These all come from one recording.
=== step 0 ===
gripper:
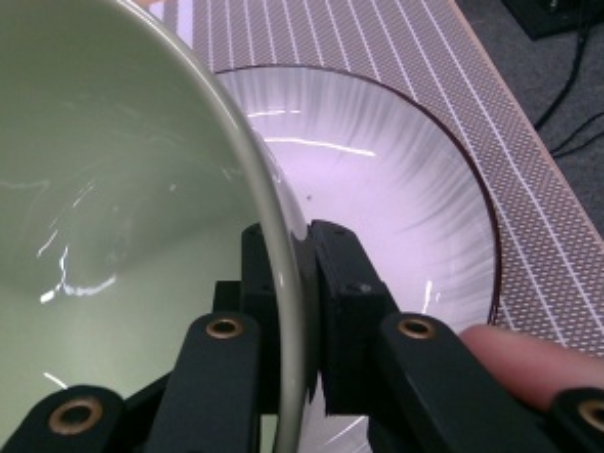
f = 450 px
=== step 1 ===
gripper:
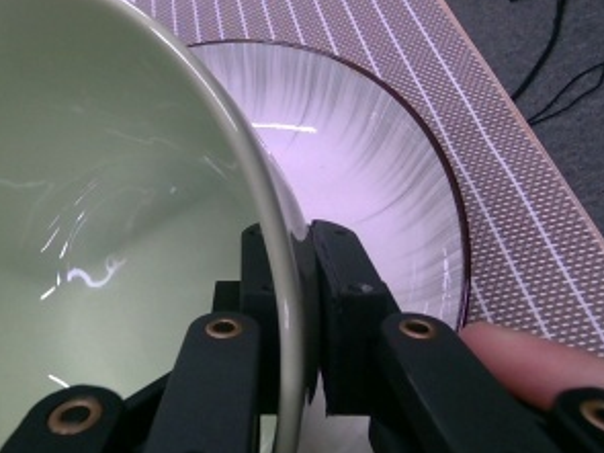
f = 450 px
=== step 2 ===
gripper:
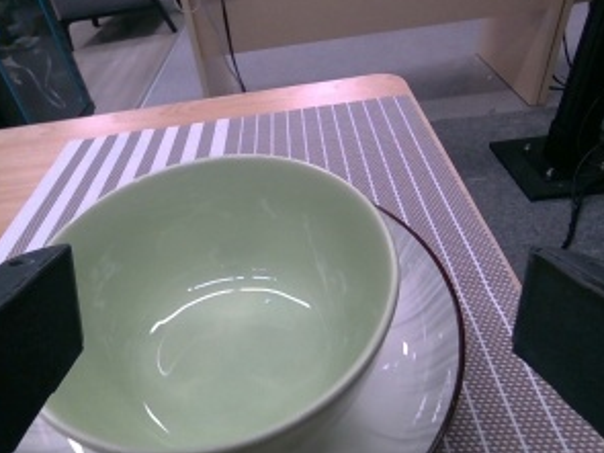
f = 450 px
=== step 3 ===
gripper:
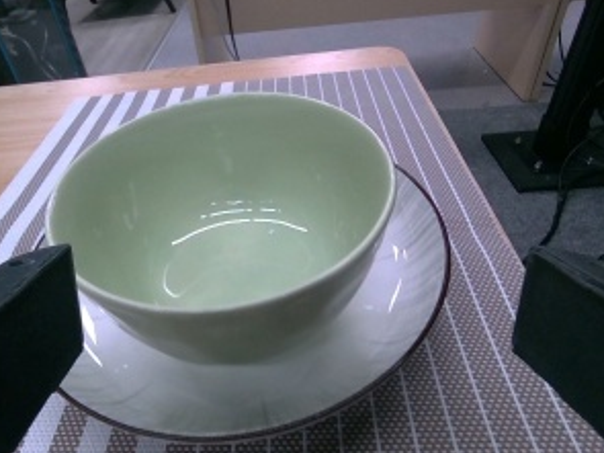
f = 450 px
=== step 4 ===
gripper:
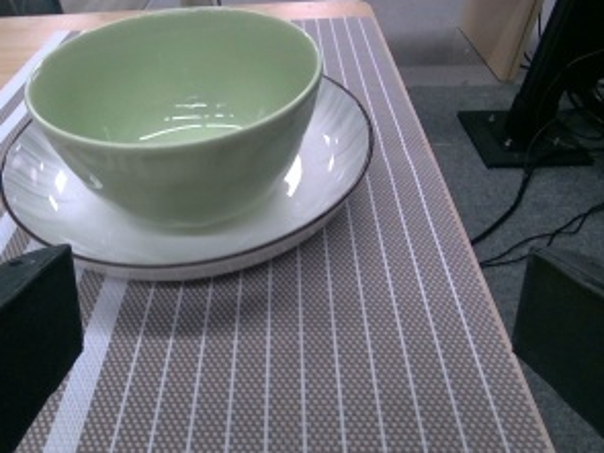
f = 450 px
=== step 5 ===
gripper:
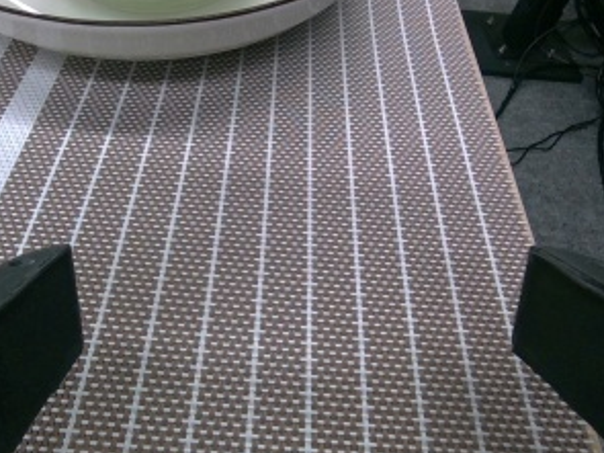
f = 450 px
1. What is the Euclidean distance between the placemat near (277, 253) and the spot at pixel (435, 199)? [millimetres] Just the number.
53
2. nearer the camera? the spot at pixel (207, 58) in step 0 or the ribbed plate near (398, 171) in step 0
ribbed plate near (398, 171) in step 0
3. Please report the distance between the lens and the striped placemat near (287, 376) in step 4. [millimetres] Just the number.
164
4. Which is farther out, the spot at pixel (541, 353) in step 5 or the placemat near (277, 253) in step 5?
placemat near (277, 253) in step 5
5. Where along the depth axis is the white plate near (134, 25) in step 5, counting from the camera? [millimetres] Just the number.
119
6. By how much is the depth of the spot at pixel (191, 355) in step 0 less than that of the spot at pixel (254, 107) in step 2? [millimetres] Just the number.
331
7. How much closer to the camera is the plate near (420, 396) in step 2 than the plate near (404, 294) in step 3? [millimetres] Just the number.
29
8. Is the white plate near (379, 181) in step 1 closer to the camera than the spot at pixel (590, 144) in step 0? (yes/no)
yes
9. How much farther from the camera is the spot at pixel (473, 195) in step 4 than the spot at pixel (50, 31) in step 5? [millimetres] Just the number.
1147
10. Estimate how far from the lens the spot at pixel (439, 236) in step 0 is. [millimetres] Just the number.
161
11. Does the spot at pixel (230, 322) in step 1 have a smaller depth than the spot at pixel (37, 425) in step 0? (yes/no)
no
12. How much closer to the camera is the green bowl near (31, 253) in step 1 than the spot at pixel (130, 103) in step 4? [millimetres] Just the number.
66
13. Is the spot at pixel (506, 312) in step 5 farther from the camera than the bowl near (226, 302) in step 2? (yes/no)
no
